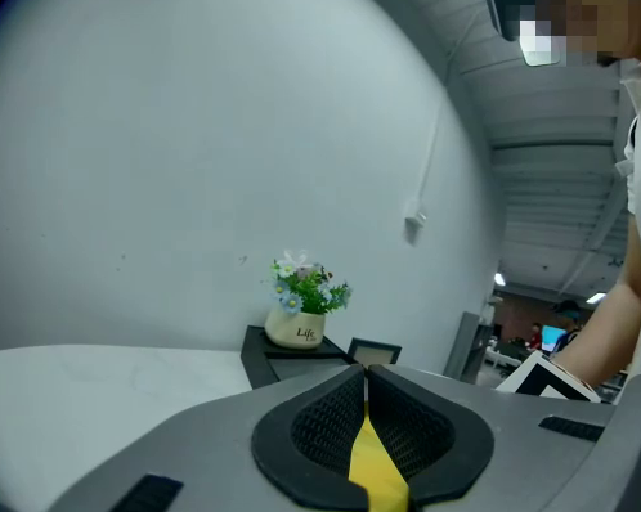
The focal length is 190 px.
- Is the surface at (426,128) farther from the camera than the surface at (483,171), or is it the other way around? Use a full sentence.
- Checking the surface at (426,128) against the surface at (483,171), the farther from the camera turns out to be the surface at (483,171).
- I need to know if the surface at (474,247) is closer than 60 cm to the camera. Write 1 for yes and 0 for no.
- 0
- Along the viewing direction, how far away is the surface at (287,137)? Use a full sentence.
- The camera is separated from the surface at (287,137) by 45.0 cm.
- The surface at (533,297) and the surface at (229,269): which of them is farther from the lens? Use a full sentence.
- Checking the surface at (533,297) against the surface at (229,269), the farther from the camera turns out to be the surface at (533,297).
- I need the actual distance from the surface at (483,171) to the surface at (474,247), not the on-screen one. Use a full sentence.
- Going straight from the surface at (483,171) to the surface at (474,247) covers 61.6 cm.
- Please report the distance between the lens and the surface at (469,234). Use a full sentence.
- The scene depth at the surface at (469,234) is 105.0 cm.
